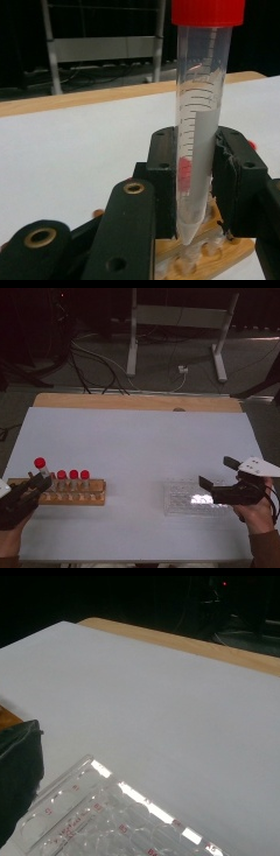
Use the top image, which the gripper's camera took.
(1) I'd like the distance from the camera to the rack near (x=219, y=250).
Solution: 23.0 cm
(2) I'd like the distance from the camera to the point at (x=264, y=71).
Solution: 133.6 cm
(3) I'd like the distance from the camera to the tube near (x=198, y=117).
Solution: 7.7 cm
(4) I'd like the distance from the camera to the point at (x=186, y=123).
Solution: 7.9 cm
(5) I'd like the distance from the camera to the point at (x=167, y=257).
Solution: 16.1 cm
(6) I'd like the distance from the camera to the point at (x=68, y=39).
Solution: 168.2 cm
